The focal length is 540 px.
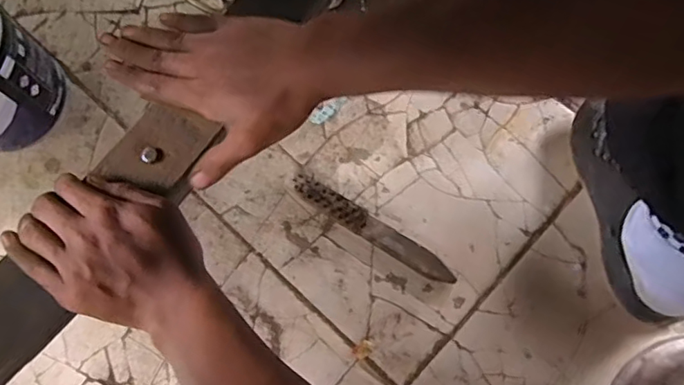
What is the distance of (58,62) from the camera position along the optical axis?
70.0 centimetres

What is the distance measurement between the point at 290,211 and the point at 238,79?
0.968 feet

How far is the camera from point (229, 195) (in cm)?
67.7

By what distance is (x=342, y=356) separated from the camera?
2.074ft

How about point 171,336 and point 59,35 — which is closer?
point 171,336

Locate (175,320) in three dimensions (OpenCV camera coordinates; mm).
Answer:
(-114, 87, 363)

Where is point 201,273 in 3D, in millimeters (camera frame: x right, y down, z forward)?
(-103, 59, 392)

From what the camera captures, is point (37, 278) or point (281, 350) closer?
point (37, 278)

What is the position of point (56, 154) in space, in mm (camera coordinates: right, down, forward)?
(-367, -49, 677)

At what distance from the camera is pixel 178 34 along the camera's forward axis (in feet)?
1.480

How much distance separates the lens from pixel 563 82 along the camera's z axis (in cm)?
32.6

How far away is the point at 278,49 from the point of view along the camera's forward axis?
39.0 cm

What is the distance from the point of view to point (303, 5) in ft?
1.549

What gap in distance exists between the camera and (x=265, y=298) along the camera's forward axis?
0.650 m

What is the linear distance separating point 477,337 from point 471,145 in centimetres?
23.3

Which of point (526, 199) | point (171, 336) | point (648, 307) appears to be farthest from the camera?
point (526, 199)

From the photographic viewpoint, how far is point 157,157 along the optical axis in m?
0.434

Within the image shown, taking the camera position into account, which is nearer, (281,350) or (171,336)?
(171,336)

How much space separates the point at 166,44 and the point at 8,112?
0.963ft

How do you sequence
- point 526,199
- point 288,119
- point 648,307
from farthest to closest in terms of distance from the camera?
point 526,199, point 648,307, point 288,119

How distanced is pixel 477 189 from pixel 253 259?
28.7 centimetres

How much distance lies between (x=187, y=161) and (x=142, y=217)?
0.219 ft

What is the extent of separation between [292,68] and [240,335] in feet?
0.608
